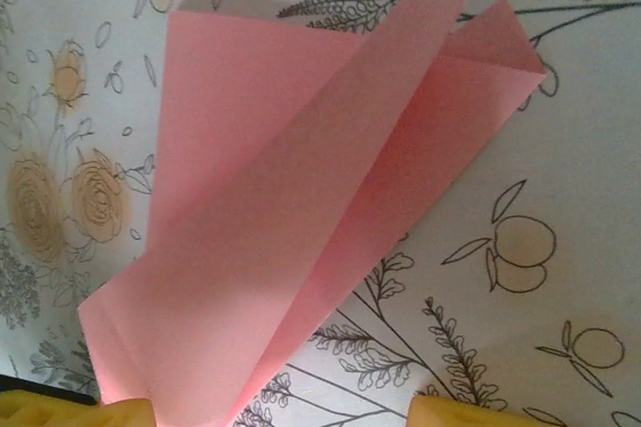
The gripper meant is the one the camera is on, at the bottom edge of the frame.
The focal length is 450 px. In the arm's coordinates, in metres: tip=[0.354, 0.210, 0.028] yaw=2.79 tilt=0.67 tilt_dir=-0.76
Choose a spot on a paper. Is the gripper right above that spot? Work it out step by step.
Paper: pixel (393, 109)
Going straight down, the gripper lands at: (321, 388)
Gap right in the picture ~ 0.021 m
Gap up in the picture ~ 0.061 m
Picture right, in the arm's axes = (cos(yaw), sin(yaw)) = (cos(2.79), sin(2.79)) = (-0.939, 0.344)
Picture up, in the arm's axes = (-sin(yaw), cos(yaw)) = (-0.344, -0.939)
Move = gap right * picture right + gap up * picture up = 0.021 * (-0.939, 0.344) + 0.061 * (-0.344, -0.939) = (-0.041, -0.050) m
New position = tip + move = (0.354, 0.210) + (-0.041, -0.050) = (0.313, 0.160) m
Distance to move = sqrt((-0.041)**2 + (-0.050)**2) = 0.065 m
Lined up (within 0.02 m)? 0.065 >= 0.02, so no
